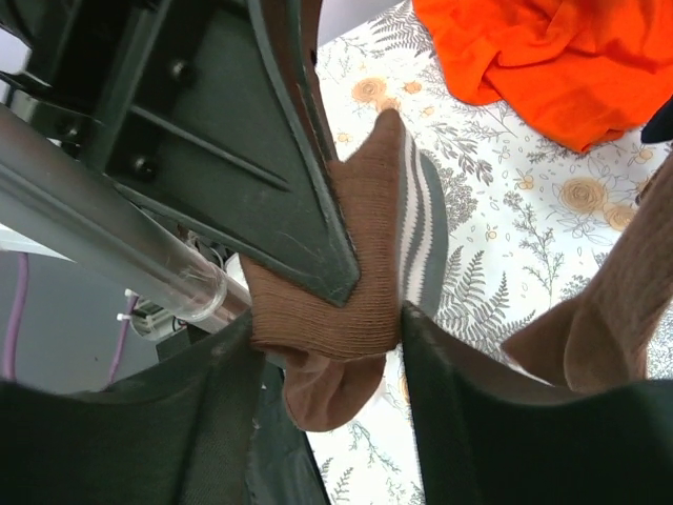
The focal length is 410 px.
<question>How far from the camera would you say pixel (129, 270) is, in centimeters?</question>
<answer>Estimated at 11.9 centimeters.</answer>
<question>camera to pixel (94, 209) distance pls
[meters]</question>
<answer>The depth is 0.103 meters.</answer>
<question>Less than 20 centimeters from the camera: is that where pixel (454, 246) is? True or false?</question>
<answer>False.</answer>
